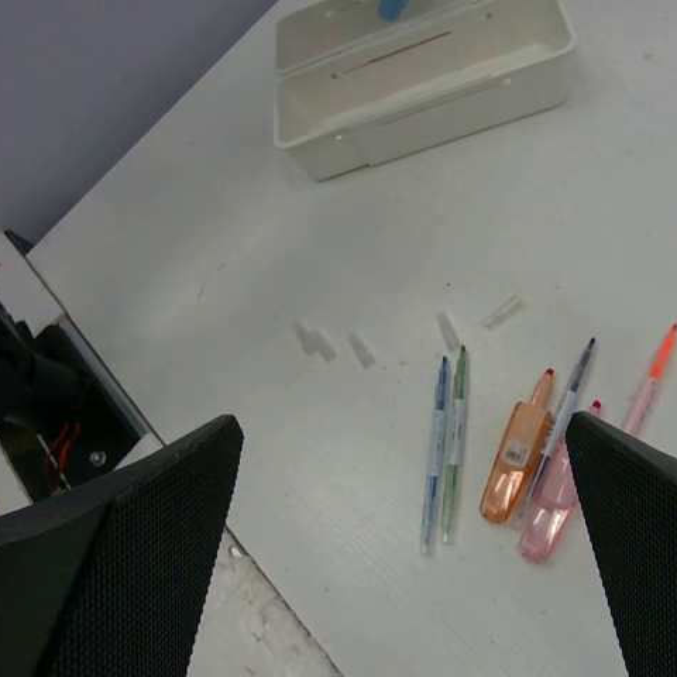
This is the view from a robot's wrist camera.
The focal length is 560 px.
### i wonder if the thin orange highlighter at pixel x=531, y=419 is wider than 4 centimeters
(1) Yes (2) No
(2)

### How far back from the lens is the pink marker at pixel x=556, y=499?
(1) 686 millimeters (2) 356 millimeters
(2)

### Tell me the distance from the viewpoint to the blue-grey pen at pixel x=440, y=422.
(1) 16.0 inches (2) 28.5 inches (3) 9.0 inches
(1)

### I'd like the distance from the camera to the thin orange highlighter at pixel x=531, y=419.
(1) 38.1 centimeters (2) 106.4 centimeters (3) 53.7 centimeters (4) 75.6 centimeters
(1)

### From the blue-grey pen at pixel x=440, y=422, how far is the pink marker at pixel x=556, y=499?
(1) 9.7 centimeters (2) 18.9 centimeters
(1)

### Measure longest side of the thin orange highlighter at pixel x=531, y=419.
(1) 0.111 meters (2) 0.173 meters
(1)

